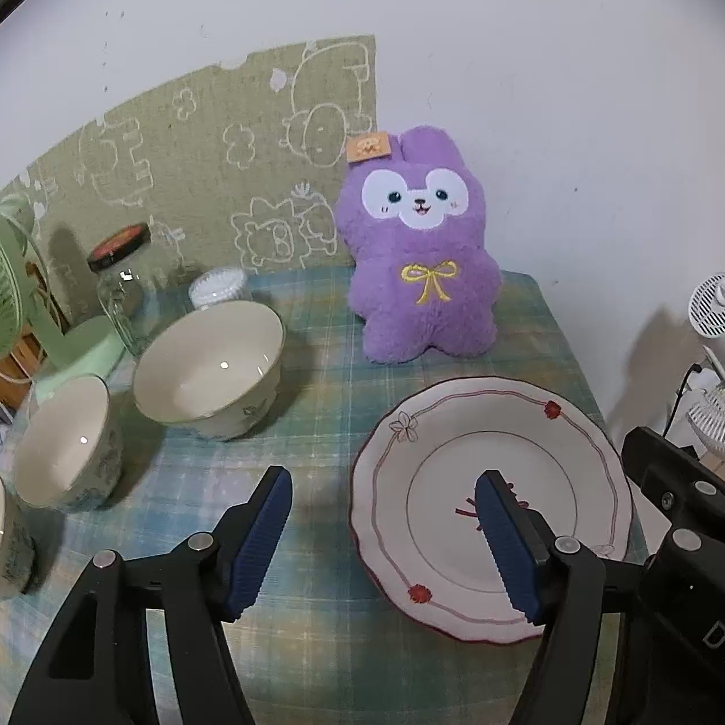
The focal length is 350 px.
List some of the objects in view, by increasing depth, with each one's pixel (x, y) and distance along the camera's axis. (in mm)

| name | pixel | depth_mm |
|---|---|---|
| white plate | [414, 524] | 203 |
| purple plush toy | [412, 220] | 254 |
| glass jar | [139, 307] | 263 |
| white bowl | [215, 372] | 269 |
| small white container | [216, 285] | 282 |

